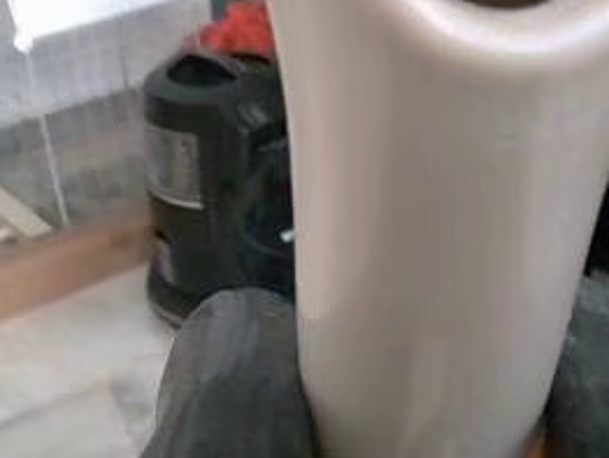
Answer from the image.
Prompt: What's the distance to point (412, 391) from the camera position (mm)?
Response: 69 millimetres

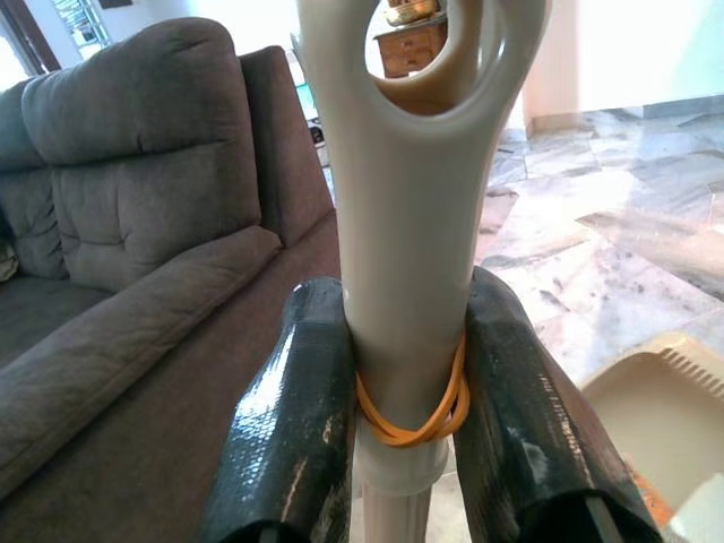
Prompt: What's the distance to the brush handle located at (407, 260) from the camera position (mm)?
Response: 63 millimetres

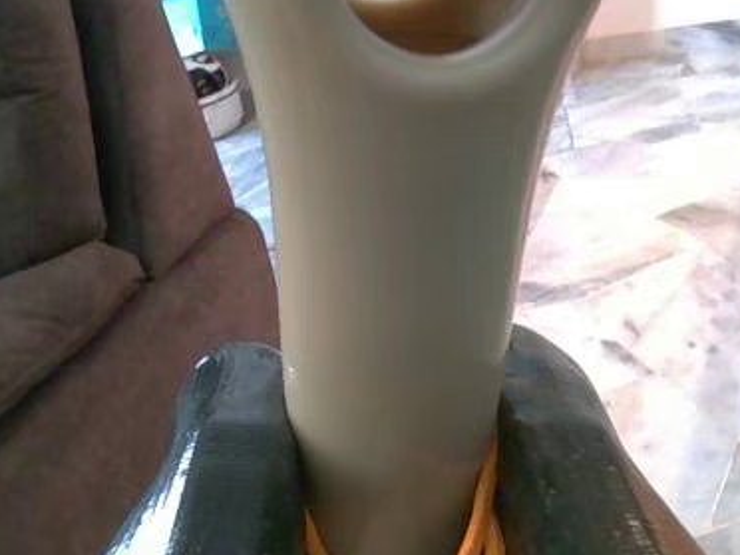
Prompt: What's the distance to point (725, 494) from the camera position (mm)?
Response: 1037 millimetres

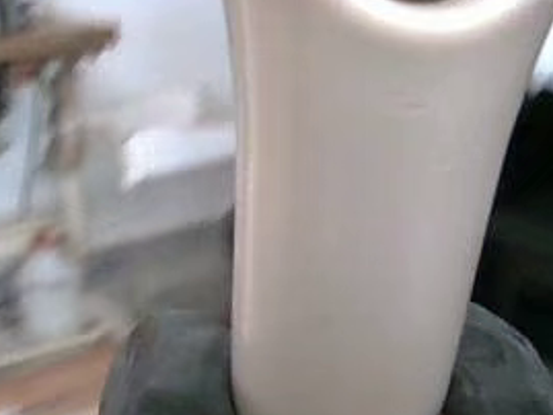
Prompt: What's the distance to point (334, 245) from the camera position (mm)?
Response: 65 millimetres

